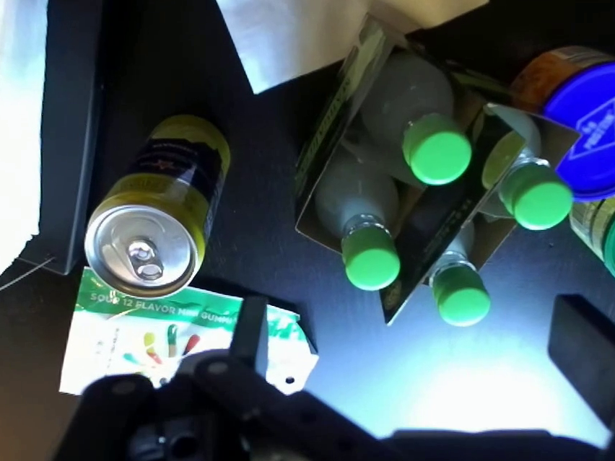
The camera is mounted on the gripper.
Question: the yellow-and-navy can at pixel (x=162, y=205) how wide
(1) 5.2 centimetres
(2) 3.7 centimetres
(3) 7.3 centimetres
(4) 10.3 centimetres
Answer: (1) 5.2 centimetres

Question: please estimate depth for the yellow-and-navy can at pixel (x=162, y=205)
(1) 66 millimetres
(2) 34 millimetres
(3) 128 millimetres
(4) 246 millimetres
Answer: (4) 246 millimetres

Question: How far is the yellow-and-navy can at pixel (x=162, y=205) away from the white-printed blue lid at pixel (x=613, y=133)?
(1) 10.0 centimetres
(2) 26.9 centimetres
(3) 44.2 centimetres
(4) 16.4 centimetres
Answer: (2) 26.9 centimetres

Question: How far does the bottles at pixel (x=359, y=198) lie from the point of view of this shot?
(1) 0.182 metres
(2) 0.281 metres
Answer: (2) 0.281 metres

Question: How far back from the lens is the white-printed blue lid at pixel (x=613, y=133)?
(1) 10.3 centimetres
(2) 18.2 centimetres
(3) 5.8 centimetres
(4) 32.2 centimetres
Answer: (4) 32.2 centimetres

